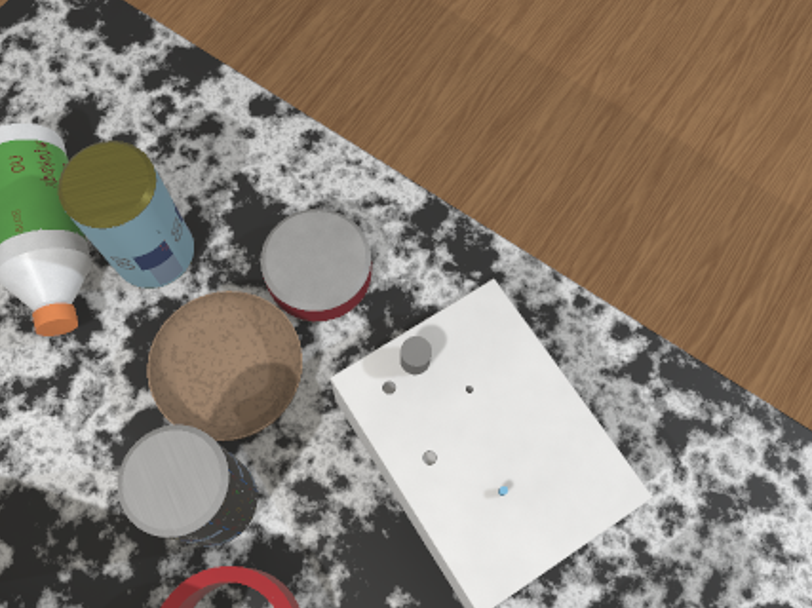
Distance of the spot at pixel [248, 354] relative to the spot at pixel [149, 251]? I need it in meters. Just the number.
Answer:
0.107
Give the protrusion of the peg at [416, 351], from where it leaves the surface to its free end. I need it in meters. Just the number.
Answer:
0.022
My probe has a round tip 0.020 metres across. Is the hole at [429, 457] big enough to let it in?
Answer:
Nope
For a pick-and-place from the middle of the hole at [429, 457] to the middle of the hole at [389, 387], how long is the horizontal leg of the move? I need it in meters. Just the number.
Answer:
0.054
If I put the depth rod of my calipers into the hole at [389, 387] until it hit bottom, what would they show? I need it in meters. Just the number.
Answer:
0.011
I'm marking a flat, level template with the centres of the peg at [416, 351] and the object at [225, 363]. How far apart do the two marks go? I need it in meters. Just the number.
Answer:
0.139
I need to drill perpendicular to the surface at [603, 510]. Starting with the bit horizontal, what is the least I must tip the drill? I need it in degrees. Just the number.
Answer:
90
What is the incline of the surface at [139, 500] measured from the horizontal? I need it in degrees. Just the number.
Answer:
1
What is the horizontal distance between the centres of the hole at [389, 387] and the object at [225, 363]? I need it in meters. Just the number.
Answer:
0.124
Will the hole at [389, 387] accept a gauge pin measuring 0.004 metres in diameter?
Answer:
Yep
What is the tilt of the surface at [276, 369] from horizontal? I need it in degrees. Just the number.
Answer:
3
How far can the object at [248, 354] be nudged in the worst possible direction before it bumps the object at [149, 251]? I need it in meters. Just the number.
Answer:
0.033
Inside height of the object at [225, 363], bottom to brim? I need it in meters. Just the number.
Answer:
0.023
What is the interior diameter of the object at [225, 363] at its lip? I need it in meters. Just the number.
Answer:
0.112
